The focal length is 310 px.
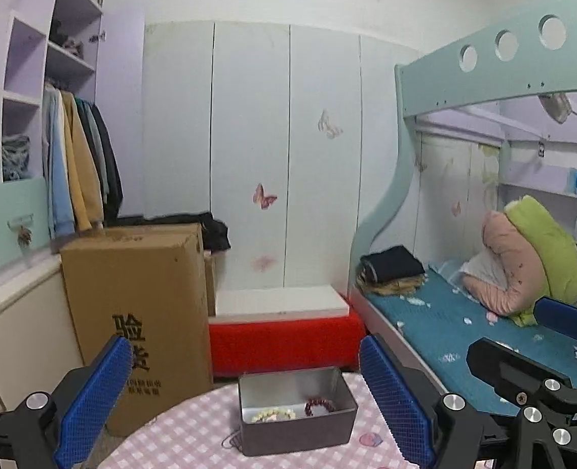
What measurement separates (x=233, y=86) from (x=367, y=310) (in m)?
1.332

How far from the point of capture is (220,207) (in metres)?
1.599

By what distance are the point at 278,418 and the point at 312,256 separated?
1.370m

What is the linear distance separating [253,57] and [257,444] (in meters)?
1.656

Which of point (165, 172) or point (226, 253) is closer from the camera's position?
point (165, 172)

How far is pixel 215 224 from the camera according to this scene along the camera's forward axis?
4.534 ft

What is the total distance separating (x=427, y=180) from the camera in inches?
69.21

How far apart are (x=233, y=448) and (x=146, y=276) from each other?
0.654 metres

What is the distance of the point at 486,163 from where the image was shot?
1.809 m

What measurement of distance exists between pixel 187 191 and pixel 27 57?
1.043 m

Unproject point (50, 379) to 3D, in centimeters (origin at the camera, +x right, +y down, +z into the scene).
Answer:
(-71.8, 44.3, 67.7)

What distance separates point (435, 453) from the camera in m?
0.061

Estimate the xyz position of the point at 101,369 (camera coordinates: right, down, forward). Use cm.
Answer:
(-6.0, 4.4, 8.2)

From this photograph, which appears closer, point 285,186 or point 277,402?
point 277,402

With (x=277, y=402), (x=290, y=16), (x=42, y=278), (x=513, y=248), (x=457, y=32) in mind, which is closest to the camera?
(x=277, y=402)

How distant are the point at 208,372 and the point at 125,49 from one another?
1.605 m

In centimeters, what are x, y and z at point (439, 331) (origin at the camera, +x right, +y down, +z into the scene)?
(64.6, 39.2, 116.3)

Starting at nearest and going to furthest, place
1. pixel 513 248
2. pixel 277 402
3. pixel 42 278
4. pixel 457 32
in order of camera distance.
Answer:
pixel 277 402 < pixel 42 278 < pixel 513 248 < pixel 457 32

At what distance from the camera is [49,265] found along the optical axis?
2.686ft

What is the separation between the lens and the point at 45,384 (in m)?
0.644

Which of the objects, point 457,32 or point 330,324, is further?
point 457,32

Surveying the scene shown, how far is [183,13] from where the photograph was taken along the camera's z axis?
4.377 feet

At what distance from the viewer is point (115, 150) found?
1346 millimetres
